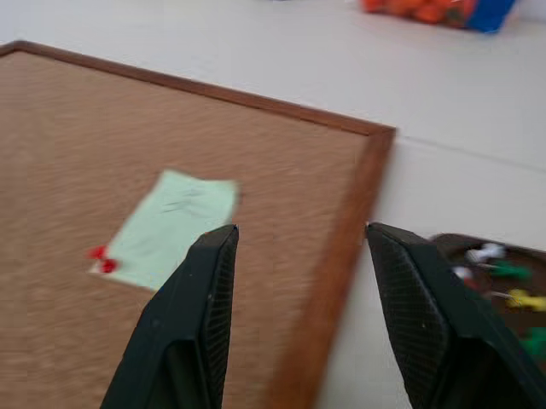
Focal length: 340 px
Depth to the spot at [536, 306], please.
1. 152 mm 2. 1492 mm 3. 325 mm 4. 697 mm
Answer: 1
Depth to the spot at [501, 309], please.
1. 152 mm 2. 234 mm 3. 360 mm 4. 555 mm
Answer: 1
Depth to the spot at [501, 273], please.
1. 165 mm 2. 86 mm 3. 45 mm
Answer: 1
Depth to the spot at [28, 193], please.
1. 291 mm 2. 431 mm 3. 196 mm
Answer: 3
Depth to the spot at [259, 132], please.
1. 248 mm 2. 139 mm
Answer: 1
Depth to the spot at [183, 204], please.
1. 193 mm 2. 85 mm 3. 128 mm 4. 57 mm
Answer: 1
